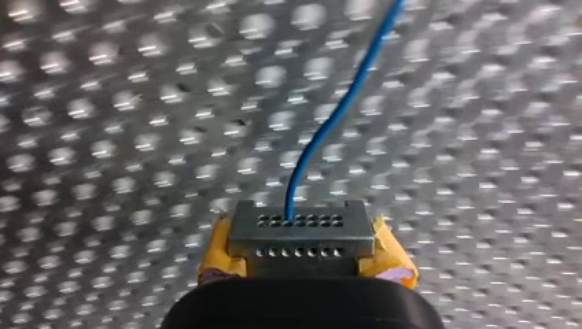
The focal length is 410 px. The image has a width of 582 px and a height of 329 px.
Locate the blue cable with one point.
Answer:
(330, 124)

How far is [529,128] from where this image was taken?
0.605 ft

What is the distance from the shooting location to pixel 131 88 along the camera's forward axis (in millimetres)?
169

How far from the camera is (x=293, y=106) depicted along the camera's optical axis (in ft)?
0.575

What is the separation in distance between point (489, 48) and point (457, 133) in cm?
3.8

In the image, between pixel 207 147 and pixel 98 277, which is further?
pixel 98 277

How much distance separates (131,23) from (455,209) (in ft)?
0.554

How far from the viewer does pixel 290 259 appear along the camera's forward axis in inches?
4.74

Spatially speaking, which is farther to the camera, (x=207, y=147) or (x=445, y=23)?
(x=207, y=147)

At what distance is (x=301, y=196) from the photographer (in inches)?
7.96

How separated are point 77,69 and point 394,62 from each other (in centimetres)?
12.6

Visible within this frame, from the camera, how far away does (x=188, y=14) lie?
0.154 meters

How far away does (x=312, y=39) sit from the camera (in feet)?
0.524

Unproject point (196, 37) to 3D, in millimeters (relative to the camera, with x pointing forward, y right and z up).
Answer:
(158, -37, 53)

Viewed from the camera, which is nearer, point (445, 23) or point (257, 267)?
point (257, 267)

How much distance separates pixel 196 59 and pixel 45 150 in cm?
8.2

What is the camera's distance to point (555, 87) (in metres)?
0.174

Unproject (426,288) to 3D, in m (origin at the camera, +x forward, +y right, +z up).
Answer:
(0.242, 0.078, -0.066)
